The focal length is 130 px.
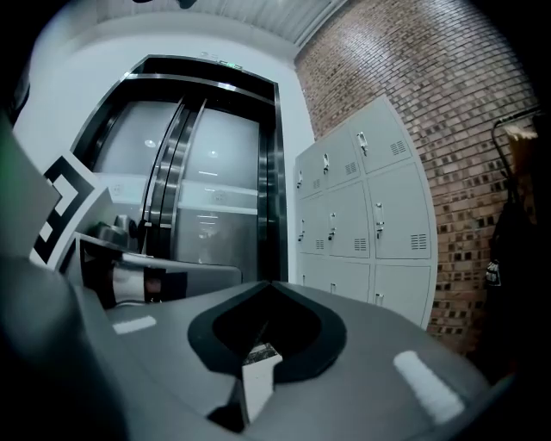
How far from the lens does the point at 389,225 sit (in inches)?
19.16

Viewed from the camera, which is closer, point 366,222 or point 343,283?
point 366,222

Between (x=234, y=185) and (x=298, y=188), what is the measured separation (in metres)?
0.56

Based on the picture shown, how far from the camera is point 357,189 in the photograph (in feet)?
2.11

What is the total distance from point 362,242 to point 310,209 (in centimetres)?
45.4

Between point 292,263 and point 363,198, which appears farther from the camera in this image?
point 292,263

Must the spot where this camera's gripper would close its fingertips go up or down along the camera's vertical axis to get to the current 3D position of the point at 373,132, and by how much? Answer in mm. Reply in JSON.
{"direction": "up", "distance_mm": 535}

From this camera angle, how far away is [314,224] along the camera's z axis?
0.92m

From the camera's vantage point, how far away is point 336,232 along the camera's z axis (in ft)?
2.47

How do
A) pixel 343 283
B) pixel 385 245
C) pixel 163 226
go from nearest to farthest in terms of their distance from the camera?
pixel 385 245
pixel 343 283
pixel 163 226

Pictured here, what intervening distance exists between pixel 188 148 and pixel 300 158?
3.286 ft

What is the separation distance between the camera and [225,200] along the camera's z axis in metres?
1.05

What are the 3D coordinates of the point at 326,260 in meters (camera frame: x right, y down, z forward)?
(0.337, 0.273, 0.792)

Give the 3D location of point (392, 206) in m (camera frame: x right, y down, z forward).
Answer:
(0.541, -0.057, 0.479)

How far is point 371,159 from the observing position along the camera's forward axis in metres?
0.57

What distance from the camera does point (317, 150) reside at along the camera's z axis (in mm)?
932

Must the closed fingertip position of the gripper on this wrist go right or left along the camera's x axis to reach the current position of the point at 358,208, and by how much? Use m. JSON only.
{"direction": "right", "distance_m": 0.462}

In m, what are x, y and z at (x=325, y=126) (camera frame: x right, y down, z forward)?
(0.630, -1.145, 1.350)

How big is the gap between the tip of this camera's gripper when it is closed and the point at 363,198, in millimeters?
716

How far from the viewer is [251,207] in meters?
1.16

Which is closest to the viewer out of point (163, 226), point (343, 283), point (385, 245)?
point (385, 245)

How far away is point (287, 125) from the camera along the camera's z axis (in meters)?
1.29

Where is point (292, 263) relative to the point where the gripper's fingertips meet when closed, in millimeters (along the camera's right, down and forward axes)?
(148, 316, 911)

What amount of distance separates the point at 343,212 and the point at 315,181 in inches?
13.66

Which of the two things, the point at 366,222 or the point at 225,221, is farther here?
the point at 225,221

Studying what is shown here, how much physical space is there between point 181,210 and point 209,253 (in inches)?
15.62

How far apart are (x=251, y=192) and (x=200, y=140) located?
0.70 metres
